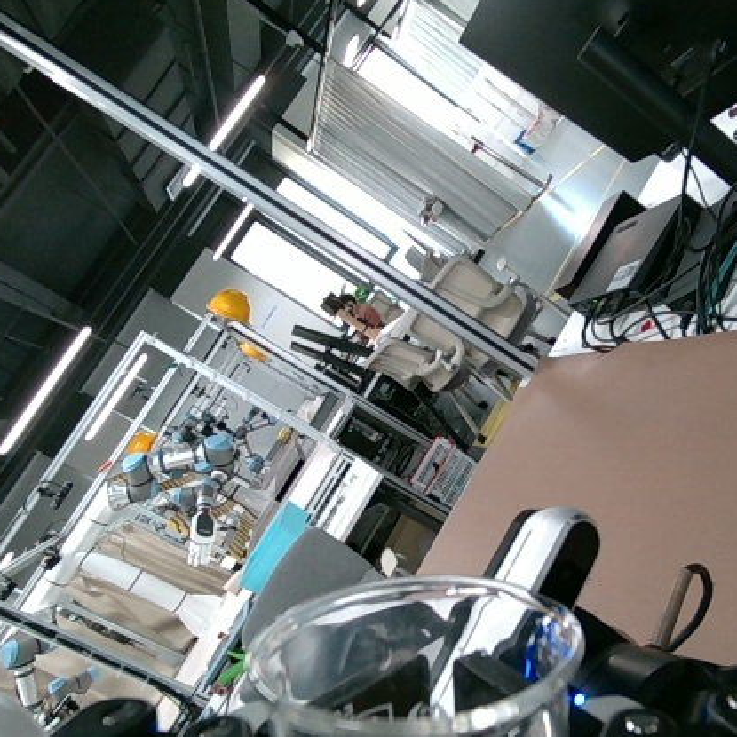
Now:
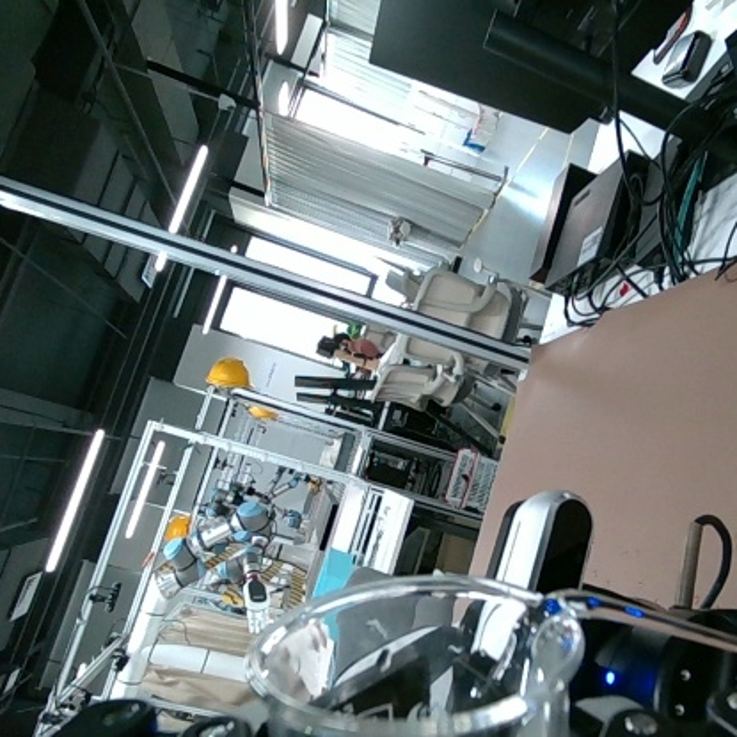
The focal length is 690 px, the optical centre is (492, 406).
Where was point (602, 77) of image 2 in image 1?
[683, 117]
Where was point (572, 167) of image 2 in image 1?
[624, 195]
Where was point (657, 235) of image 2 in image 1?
[695, 282]
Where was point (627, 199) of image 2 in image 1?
[672, 240]
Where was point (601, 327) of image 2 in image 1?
[614, 356]
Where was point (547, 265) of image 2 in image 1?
[576, 282]
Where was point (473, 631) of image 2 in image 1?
moved
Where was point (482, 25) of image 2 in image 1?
[581, 37]
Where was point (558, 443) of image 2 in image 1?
[545, 456]
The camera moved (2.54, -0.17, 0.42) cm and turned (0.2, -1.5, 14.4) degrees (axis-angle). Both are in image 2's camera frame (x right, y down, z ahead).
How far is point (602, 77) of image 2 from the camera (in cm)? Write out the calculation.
In image 1: (683, 117)
Lens distortion: small
Corrected for the turn = (683, 117) rotated by (-0.2, 1.5, -14.4) degrees = (624, 77)
Shift in x = 624 - 602 = 22 px
Pixels from centre = 624 - 492 = 132 px
Depth = (focal length · move right - pixels from centre · move ahead) / shift = (690 · 2.54 - 132 · 0.42) / 22 = (1752.6 - 55.44) / 22 = 1697.16 / 22 = 77.1 cm
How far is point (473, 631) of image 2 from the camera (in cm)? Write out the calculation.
In image 1: it moved, so can't triangulate
Depth ≈ 14.9 cm
